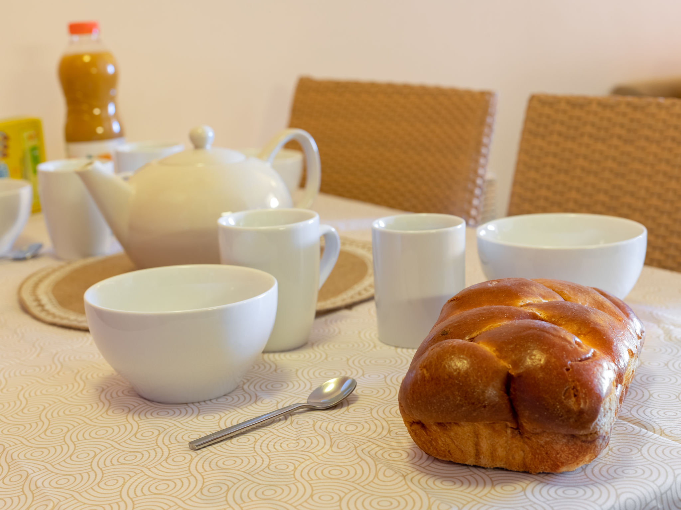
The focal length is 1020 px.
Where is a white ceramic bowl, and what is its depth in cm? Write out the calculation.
Pixel: (182, 327)
Opposite edges: (92, 335), (274, 320)
Apparent size = sqrt((274 - 92)^2 + (335 - 320)^2) = 183 px
True size: about 13.5 cm
Distance = focal length * true size / apparent size = 1020 * 13.5 / 183 = 75.2 cm
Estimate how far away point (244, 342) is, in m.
0.764
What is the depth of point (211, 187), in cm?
102.3
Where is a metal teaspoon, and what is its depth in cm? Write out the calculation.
Pixel: (313, 402)
Opposite edges: (189, 447), (355, 383)
Apparent size = sqrt((355 - 189)^2 + (447 - 383)^2) = 178 px
True size: about 13.2 cm
Distance = focal length * true size / apparent size = 1020 * 13.2 / 178 = 75.6 cm
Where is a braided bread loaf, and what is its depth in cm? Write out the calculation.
Pixel: (521, 376)
Opposite edges: (403, 417), (642, 333)
Apparent size = sqrt((642 - 403)^2 + (417 - 333)^2) = 253 px
True size: about 16.3 cm
Distance = focal length * true size / apparent size = 1020 * 16.3 / 253 = 65.7 cm
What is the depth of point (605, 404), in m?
0.646
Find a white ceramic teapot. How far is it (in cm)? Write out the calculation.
Pixel: (194, 197)
Opposite edges: (108, 221), (319, 160)
Apparent size = sqrt((319 - 108)^2 + (221 - 160)^2) = 220 px
True size: about 22.2 cm
Distance = focal length * true size / apparent size = 1020 * 22.2 / 220 = 102.9 cm
